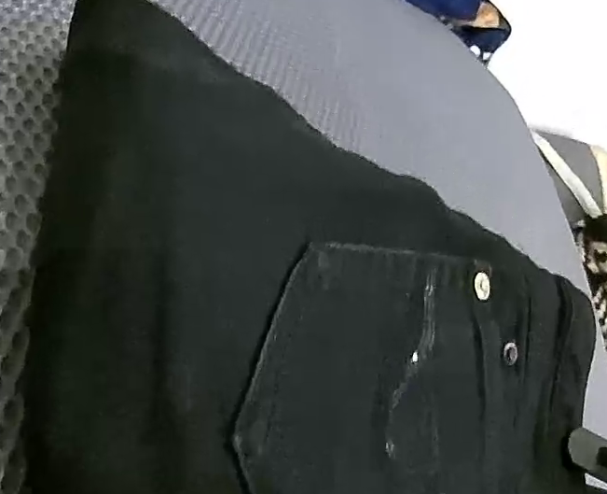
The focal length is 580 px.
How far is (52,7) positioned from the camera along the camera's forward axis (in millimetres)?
177

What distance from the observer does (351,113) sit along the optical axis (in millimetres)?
307

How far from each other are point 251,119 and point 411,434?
0.104 metres

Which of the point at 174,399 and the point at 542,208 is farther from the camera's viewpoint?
the point at 542,208

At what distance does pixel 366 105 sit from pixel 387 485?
22.8 cm

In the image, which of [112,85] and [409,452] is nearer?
[112,85]

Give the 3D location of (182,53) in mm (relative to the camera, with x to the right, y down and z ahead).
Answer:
(-30, -53, 148)

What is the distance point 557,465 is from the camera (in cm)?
23.7

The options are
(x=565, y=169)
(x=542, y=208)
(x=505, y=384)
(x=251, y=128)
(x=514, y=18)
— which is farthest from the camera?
(x=565, y=169)

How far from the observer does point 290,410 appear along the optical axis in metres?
0.136

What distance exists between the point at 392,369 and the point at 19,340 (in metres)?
0.106

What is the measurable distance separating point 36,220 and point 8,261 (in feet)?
0.049

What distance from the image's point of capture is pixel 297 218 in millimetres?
154

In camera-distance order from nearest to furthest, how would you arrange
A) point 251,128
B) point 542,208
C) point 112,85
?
point 112,85, point 251,128, point 542,208

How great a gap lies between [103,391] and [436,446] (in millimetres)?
115

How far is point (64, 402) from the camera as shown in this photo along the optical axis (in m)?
0.105

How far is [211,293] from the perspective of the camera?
129 millimetres

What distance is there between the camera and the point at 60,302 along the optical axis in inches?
4.40

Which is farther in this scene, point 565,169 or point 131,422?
point 565,169

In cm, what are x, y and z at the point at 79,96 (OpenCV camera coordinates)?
(-5.3, -3.9, 13.2)

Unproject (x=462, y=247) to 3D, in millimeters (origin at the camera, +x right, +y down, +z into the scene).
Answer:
(59, -2, 208)

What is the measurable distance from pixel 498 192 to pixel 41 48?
39.1 cm

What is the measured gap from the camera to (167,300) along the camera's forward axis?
4.81 inches
